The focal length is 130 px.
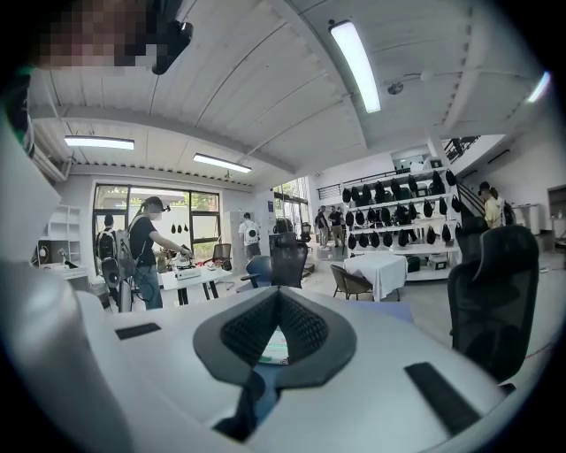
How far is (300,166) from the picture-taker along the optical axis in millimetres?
3449

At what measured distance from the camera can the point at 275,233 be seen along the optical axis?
5.172 meters

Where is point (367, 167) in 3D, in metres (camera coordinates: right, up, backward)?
(4.196, 2.731, -5.669)

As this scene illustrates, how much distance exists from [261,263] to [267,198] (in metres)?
3.602

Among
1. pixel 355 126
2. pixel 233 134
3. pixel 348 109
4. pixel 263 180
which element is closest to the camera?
pixel 348 109

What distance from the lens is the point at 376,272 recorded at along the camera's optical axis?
4.123 feet

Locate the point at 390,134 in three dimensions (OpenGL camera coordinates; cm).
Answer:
(224.1, 184.6, -200.9)

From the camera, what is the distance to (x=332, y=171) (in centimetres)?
540.8

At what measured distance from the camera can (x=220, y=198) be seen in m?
3.973

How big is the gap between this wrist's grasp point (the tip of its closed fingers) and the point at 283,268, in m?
1.440

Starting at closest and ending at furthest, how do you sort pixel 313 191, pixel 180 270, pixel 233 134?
pixel 180 270, pixel 233 134, pixel 313 191

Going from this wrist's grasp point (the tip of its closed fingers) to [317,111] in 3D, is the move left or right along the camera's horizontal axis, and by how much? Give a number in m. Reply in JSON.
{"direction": "right", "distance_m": 0.533}

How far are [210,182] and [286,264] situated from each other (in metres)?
3.447

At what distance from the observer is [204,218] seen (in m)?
3.820

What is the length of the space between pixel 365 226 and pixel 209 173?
397.3cm

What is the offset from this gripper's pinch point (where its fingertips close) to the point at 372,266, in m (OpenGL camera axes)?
(1.053, -0.453, -1.228)

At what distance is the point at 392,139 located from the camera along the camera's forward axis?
206.9 centimetres

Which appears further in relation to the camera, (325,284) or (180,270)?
(325,284)

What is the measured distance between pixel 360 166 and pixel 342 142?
422.0cm

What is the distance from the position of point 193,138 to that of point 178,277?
6.546ft

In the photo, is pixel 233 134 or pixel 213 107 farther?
pixel 233 134

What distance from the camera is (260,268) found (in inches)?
73.91

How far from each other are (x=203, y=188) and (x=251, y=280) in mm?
3537

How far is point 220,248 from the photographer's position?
3012mm

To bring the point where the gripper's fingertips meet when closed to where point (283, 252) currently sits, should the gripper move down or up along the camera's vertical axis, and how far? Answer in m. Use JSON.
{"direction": "down", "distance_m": 0.288}

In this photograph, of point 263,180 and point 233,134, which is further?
point 263,180

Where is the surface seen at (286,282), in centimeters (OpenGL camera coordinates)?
(5.2, -66.0, -140.2)
